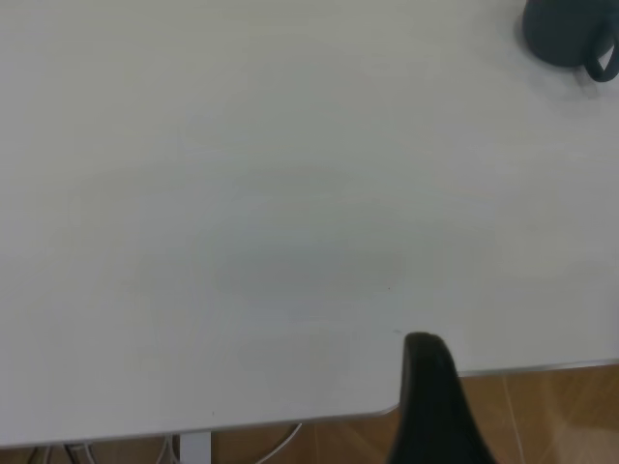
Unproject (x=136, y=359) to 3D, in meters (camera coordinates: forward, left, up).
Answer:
(0.434, 0.130, -0.088)

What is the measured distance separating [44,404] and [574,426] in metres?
1.178

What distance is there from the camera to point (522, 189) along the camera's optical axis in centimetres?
49.7

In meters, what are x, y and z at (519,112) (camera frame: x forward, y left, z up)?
(0.532, -0.181, 0.113)

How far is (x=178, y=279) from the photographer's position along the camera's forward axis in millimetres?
461

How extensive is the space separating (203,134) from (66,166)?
118 mm

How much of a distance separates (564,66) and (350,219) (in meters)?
0.256

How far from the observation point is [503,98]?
53.9 cm

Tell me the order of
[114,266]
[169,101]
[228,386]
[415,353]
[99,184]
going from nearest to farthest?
[415,353] < [228,386] < [114,266] < [99,184] < [169,101]

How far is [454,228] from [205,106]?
9.61 inches

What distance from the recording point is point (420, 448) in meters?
0.085

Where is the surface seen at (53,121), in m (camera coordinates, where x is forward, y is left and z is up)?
(0.525, 0.230, 0.104)

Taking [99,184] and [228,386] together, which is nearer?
[228,386]

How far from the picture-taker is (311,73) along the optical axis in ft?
1.807

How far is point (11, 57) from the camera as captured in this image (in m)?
0.557

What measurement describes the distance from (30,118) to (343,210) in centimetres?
28.9

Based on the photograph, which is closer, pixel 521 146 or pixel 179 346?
pixel 179 346

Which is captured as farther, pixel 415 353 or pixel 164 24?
pixel 164 24

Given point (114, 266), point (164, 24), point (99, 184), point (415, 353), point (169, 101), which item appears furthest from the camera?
point (164, 24)

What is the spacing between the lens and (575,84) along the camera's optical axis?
0.546m

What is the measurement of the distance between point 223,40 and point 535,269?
13.81 inches

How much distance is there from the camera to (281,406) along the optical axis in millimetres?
419

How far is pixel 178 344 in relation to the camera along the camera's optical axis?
439 mm
